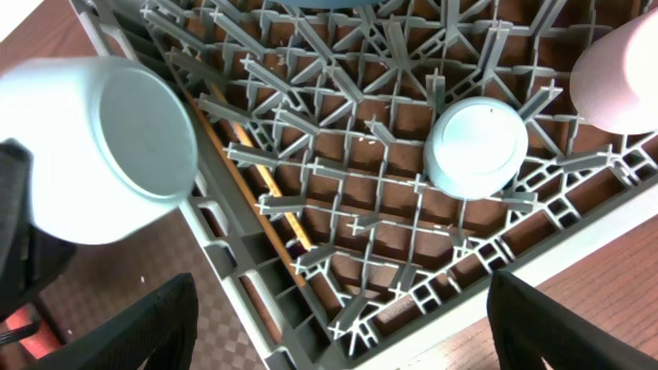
Quick check: fingertips to the small white cup seen at (475, 147), along the approach axis, how far? Use cm.
Answer:
13.4cm
To grab the small white cup seen at (475, 147), do I steer left or right?
Answer:
Right
